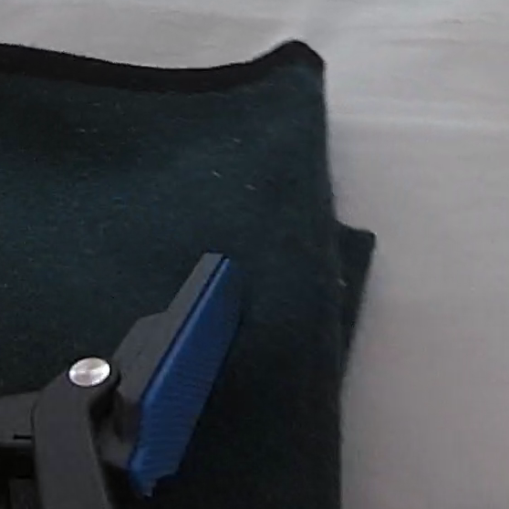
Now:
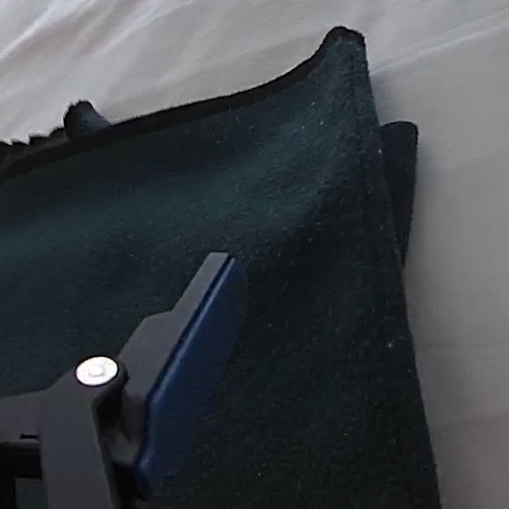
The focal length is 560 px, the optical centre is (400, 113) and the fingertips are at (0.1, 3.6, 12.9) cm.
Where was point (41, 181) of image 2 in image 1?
out of view
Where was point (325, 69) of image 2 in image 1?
[265, 97]
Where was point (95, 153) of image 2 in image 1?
out of view
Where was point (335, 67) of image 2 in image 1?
[284, 104]
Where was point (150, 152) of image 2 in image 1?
out of view
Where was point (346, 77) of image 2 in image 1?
[301, 134]
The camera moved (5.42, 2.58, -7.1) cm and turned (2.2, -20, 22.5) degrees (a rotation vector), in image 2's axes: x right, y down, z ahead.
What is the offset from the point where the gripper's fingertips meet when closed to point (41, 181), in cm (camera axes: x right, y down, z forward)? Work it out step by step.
Match in image 1: out of view, so can't triangulate
Depth by eye ≈ 27.6 cm
Right of the camera ≈ -20.9 cm
Down from the camera ≈ 3.9 cm
From the fingertips = (right, down, depth) − fingertips = (-20.9, 3.9, 27.6) − (0.1, 3.6, 12.9) = (-21.0, 0.3, 14.7) cm
Would the fingertips close on that exact spot? no
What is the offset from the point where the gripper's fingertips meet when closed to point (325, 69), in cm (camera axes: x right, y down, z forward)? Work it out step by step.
Match in image 1: (265, 97)
Lens distortion: small
With the camera's turn undone = (265, 97) rotated by (-2.2, 20, -22.5) degrees = (467, 132)
Parallax in x = 467 − 325 = 142 px
Pixels from centre = 467 − 400 = 67 px
Depth = (focal length × move right − pixels from centre × move ahead) / parallax = (560 × 5.42 − 67 × (-7.1)) / 142 = (3035.2 − (-475.7)) / 142 = 3510.9 / 142 = 24.7 cm
Right of the camera = (x − centre x) × depth / focal length = (325 − 400) × 24.7 / 560 = -3.3 cm
Down from the camera = (y − centre y) × depth / focal length = (69 − 113) × 24.7 / 560 = -1.9 cm
From the fingertips = (right, down, depth) − fingertips = (-3.3, -1.9, 24.7) − (0.1, 3.6, 12.9) = (-3.4, -5.5, 11.8) cm
Would the fingertips close on that exact spot? no
